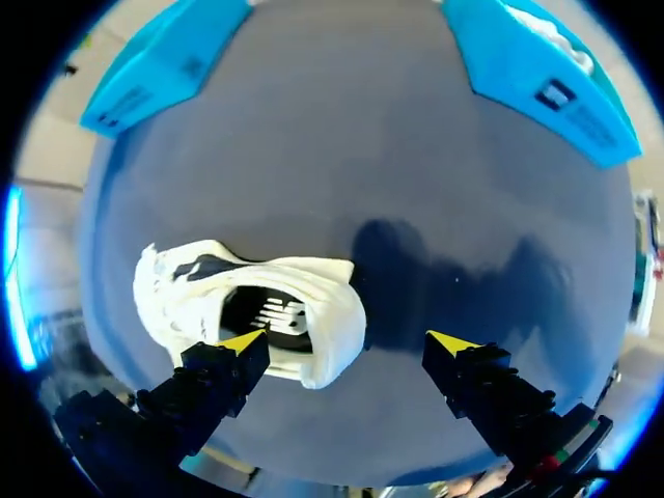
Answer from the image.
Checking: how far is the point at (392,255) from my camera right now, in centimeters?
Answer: Roughly 20.8 cm
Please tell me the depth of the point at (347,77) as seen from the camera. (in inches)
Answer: Roughly 7.9 in
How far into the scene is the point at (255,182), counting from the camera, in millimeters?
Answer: Roughly 213 mm
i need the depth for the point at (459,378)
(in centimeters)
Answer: Roughly 7.2 cm
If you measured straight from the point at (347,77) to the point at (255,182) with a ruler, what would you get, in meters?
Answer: Roughly 0.170 m
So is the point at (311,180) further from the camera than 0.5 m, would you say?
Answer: No
